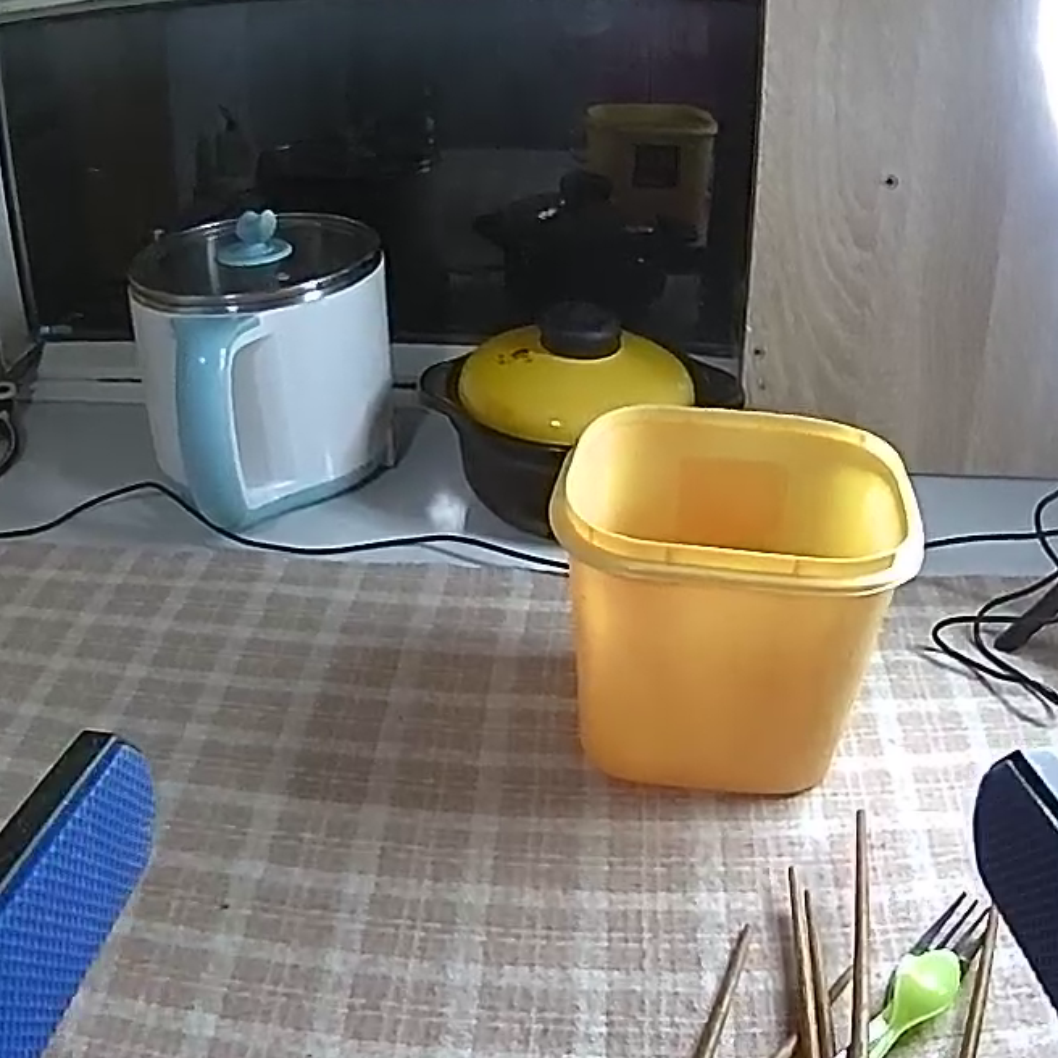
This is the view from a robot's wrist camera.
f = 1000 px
Which half, bottom or top, does the white kettle occupy after the frame is given a three-quarter turn anticlockwise?
Answer: top
Is the white kettle lost if only the left half of the frame is kept?
Answer: no
Turning the picture 90 degrees clockwise into portrait, which half would hold the checked cloth located at column 310, row 739, the top or bottom?
Answer: top
